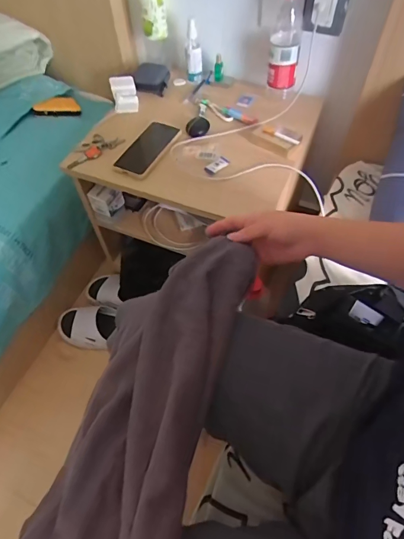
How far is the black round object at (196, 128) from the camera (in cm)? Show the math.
Endpoints: (185, 127), (209, 126)
Actual size ≈ 5.2 cm
Size in the image = √((209 − 185)² + (127 − 126)²) = 24 px
Focal length ≈ 370 px
Depth = focal length × actual size / size in the image = 370 × 5.2 / 24 = 80.2 cm
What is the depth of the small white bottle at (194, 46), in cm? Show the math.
Endpoints: (191, 18), (196, 81)
Actual size ≈ 14.6 cm
Size in the image = √((196 − 191)² + (81 − 18)²) = 63 px
Depth = focal length × actual size / size in the image = 370 × 14.6 / 63 = 85.7 cm
